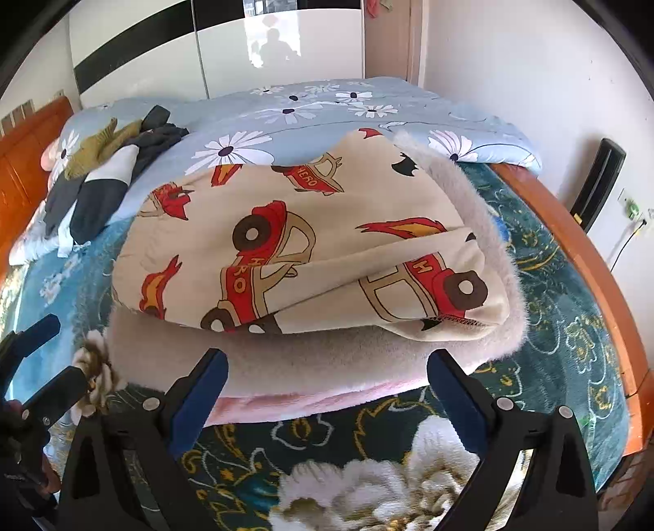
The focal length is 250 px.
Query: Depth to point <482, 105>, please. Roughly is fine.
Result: 143 cm
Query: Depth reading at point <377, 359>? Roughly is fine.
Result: 13 cm
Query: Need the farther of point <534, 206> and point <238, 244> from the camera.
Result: Point <534, 206>
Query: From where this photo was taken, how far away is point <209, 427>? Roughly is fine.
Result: 18 cm
